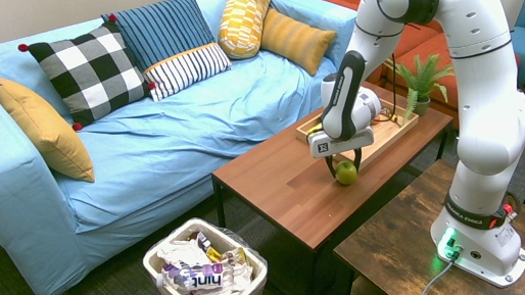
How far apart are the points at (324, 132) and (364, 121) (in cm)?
18.9
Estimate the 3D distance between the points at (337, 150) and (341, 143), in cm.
2.7
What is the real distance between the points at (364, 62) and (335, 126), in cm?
18.8
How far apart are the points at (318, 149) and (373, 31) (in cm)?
43.5
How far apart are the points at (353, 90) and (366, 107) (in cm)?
11.0
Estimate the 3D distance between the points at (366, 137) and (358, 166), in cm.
11.4
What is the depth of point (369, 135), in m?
1.23
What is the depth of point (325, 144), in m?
1.23
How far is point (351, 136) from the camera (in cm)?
104.1
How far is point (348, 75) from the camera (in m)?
0.96
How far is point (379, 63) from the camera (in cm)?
95.0
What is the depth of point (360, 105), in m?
1.06
